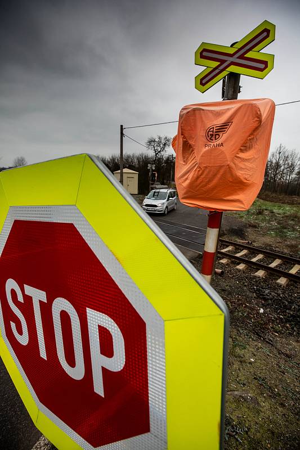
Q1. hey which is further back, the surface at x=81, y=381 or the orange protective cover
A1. The orange protective cover.

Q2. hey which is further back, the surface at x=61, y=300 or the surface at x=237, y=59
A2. The surface at x=237, y=59.

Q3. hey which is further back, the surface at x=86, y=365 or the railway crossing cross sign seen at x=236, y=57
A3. The railway crossing cross sign seen at x=236, y=57.

